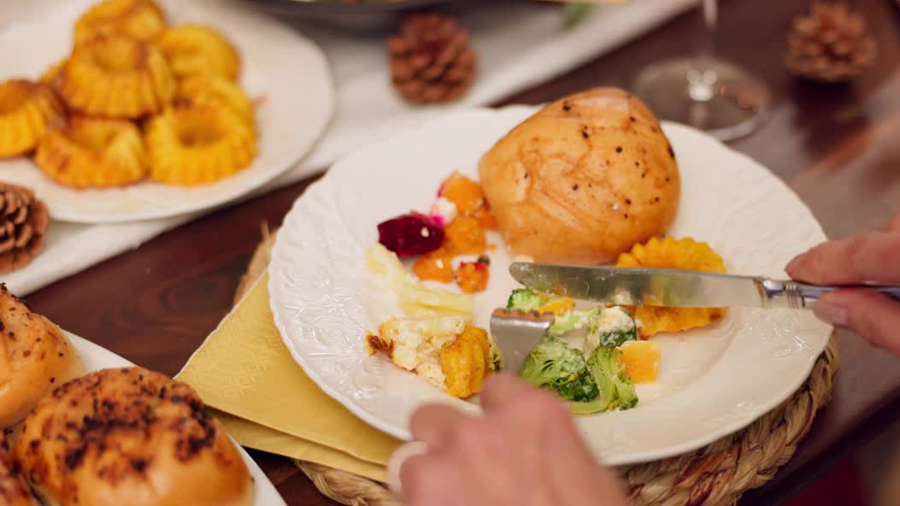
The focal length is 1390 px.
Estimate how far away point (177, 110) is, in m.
0.818
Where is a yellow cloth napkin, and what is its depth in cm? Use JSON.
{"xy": [279, 394], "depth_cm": 65.9}
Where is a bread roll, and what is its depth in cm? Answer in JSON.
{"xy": [582, 178], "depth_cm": 71.8}
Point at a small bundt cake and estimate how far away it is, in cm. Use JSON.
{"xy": [117, 79], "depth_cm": 80.2}
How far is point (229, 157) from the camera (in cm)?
79.8
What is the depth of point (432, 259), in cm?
72.9
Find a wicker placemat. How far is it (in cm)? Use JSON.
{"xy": [656, 479], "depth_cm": 62.8}
